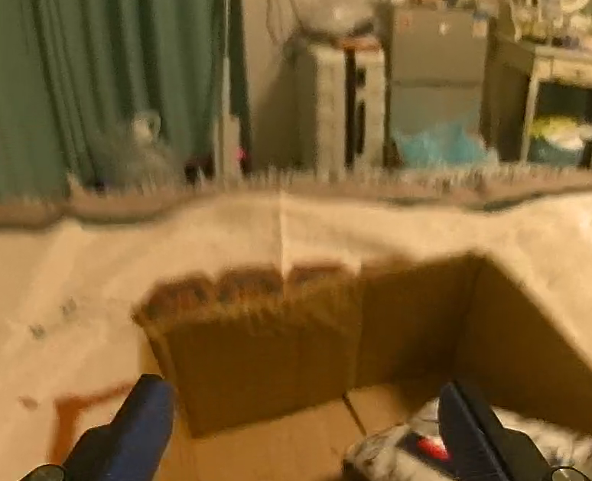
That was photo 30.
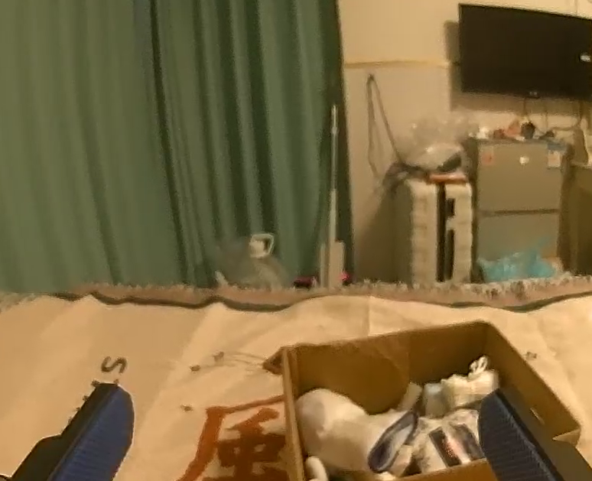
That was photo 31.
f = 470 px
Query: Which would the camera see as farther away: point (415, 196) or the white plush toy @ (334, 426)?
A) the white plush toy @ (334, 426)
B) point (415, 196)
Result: B)
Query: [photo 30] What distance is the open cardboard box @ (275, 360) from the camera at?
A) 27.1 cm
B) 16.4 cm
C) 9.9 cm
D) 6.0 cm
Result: A)
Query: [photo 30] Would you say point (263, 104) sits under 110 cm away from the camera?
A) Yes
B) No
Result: B)
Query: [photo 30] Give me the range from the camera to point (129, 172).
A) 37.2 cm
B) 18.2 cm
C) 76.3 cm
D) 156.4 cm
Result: D)
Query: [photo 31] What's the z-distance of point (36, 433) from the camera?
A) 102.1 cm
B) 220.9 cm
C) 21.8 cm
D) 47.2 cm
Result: D)
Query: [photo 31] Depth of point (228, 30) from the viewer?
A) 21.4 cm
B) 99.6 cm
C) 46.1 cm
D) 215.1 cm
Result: D)
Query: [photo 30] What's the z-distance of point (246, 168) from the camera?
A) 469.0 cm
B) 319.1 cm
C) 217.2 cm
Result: C)
